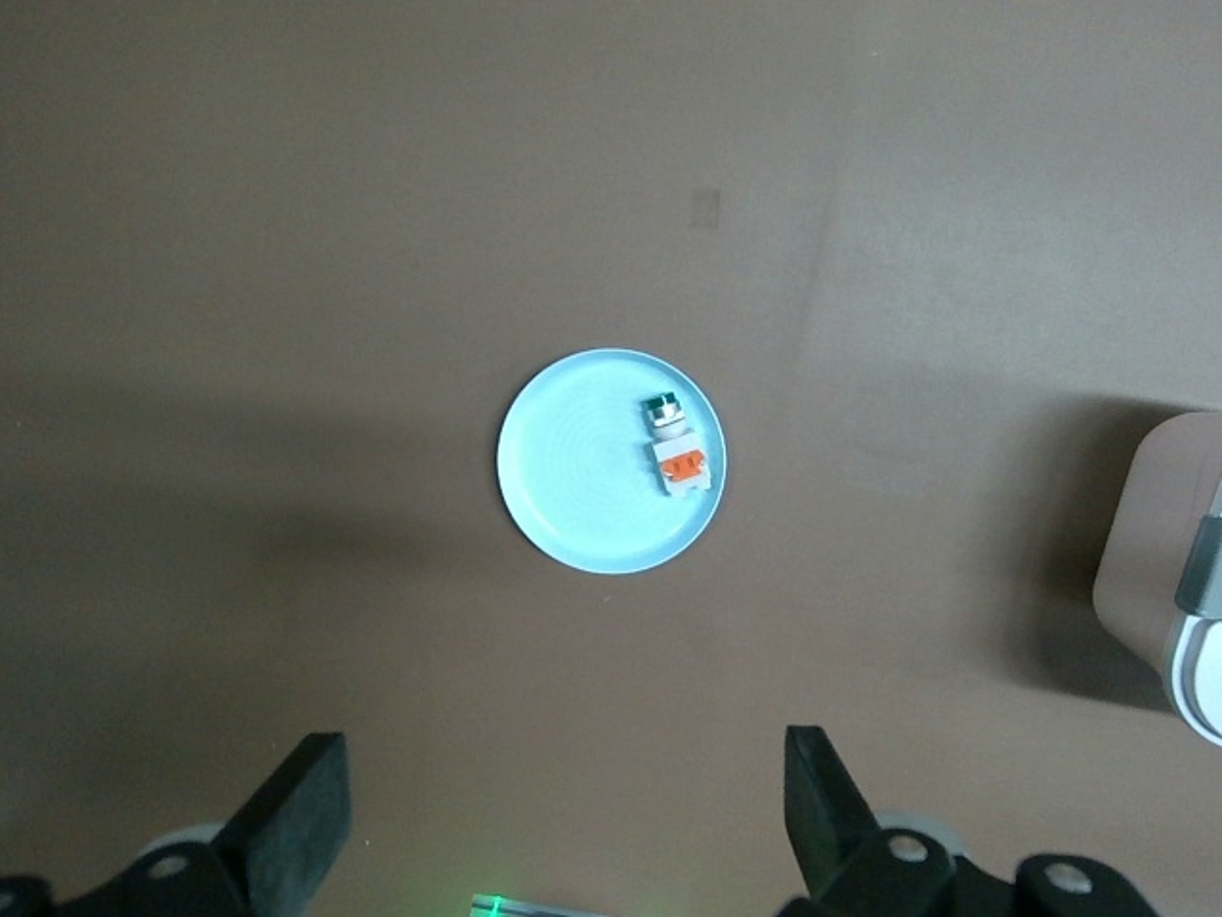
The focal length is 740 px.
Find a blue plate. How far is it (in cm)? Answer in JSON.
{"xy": [587, 497], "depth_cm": 61.4}
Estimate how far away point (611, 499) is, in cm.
61.4
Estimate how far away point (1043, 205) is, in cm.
56.6
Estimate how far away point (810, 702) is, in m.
0.644
